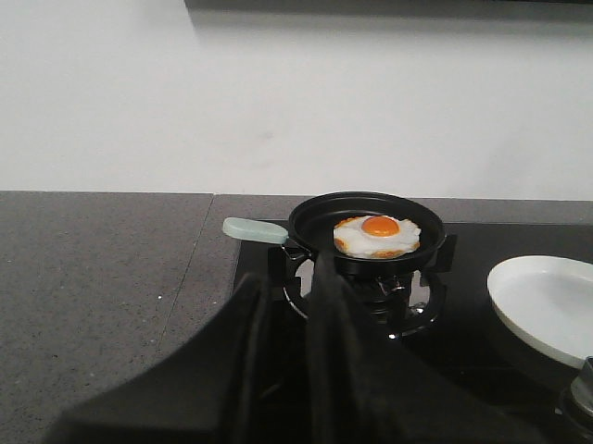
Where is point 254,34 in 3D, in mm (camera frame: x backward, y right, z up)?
(-659, -62, 241)

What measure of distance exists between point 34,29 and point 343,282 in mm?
710

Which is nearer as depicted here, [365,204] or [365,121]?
[365,204]

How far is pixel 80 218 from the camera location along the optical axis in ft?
2.23

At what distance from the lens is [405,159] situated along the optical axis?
753 mm

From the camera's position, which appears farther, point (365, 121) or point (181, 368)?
point (365, 121)

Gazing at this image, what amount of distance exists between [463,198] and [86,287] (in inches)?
23.50

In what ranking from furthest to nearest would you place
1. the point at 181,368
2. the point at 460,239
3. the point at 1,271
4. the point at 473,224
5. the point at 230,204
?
the point at 230,204 → the point at 473,224 → the point at 460,239 → the point at 1,271 → the point at 181,368

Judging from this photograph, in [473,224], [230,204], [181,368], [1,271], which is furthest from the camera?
[230,204]

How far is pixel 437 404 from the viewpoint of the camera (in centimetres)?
6.2

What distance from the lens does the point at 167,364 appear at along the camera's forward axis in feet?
0.24

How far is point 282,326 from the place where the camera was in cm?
46.6

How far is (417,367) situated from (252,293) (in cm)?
4.3

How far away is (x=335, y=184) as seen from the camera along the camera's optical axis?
77.2cm

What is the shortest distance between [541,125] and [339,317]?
75.7 cm

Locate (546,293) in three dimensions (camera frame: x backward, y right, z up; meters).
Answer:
(-0.524, 0.285, -0.106)

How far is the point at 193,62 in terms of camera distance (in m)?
0.68

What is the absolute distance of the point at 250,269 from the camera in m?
0.56

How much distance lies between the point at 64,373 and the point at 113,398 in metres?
0.41

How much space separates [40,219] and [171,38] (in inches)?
12.95

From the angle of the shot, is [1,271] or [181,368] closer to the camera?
[181,368]

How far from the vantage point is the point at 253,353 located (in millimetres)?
92

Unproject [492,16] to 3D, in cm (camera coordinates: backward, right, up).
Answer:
(-65.4, 27.9, 26.5)
